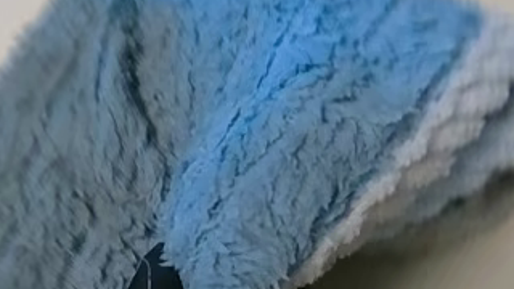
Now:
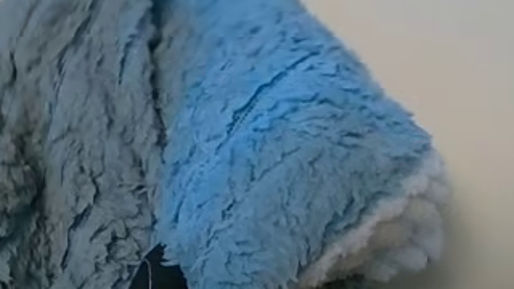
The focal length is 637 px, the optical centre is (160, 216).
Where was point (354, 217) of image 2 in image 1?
moved
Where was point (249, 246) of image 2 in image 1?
moved
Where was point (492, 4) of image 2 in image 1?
out of view
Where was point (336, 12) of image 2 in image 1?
out of view
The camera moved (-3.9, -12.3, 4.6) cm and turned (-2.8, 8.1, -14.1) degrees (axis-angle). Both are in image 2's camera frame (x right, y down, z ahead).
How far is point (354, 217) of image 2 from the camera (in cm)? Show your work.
Same point in image 1: it moved, so can't triangulate
Depth: about 9.5 cm
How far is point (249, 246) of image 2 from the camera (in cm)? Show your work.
Same point in image 1: it moved, so can't triangulate
Depth: about 9.5 cm
